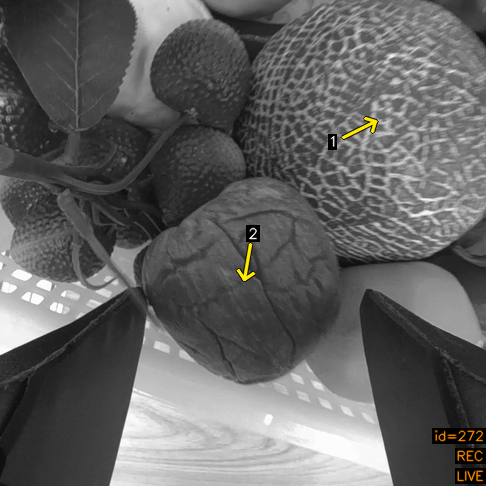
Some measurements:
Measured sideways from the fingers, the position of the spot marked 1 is forty-one millimetres right.
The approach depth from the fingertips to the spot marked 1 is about forty-six millimetres.
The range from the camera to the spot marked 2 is one hundred twenty millimetres.
